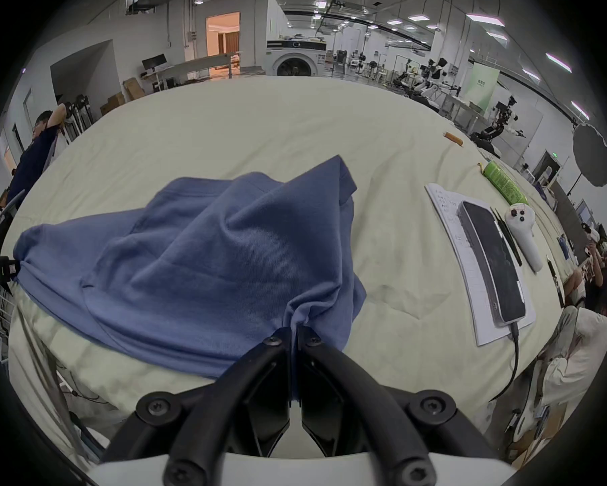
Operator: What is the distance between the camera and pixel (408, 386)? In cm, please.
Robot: Roughly 10.5 cm.
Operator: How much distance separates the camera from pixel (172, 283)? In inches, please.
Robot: Roughly 5.2 in.
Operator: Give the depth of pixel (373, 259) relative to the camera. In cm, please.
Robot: Roughly 16.4 cm.
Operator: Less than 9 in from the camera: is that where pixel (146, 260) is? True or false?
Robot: True.
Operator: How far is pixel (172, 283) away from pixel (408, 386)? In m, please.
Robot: Roughly 0.208 m.
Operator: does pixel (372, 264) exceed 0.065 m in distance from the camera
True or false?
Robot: True.
